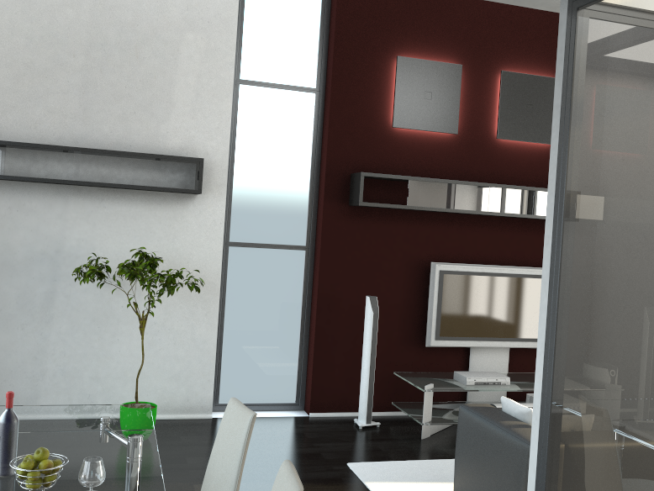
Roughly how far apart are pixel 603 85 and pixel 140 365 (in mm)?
5061

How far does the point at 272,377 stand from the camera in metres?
7.09

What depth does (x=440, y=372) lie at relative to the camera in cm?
732

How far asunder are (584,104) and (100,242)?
15.7 feet

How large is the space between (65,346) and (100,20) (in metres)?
2.76

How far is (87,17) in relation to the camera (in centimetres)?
628

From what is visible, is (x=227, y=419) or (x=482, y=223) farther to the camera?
(x=482, y=223)

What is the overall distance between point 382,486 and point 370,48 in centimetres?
394

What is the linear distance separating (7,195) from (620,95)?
523cm

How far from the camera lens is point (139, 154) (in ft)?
20.2

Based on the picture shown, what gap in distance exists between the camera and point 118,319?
6.48 meters

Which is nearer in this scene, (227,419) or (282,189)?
(227,419)

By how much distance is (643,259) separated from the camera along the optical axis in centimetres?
223

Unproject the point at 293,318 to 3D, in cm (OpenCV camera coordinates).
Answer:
(-31, 69, 712)

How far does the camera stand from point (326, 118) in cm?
697

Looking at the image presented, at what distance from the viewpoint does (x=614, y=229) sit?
237 centimetres

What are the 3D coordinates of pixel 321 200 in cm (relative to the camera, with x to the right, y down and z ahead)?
(-5, -42, 699)

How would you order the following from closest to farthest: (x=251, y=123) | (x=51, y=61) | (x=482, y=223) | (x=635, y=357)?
1. (x=635, y=357)
2. (x=51, y=61)
3. (x=251, y=123)
4. (x=482, y=223)

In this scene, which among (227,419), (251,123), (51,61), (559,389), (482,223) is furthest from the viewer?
(482,223)

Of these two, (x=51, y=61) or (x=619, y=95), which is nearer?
(x=619, y=95)

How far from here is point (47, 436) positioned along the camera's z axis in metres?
3.52

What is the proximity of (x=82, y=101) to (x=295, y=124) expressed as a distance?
1897 mm

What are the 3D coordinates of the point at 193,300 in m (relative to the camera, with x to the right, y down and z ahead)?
(-1.17, 0.49, 6.64)
